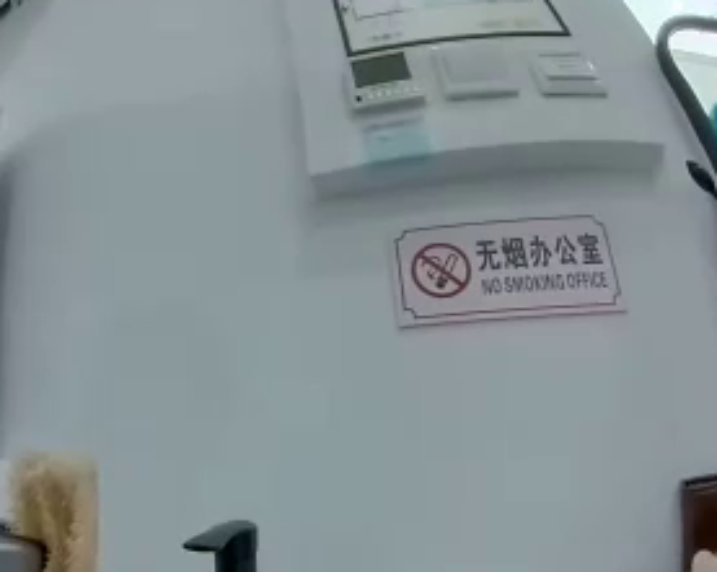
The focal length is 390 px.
Is it the case that the point at column 482, row 516 lies farther from the camera than the point at column 394, row 314?

No.

checking depth order, the point at column 37, row 487 or the point at column 342, row 495 nearer the camera?

The point at column 37, row 487.

Please estimate how far the point at column 482, row 516 lies from the point at column 37, row 487. Roughly is fine.

~40cm.

Of the point at column 32, row 128 and the point at column 141, row 464, which has the smaller depth?

The point at column 141, row 464.

I want to know how far the point at column 358, row 135 is from the camera. Roughly is fine.

~48cm.

The point at column 141, row 464 from the point at column 32, row 128, distance? Roughly is fine.

~74cm.

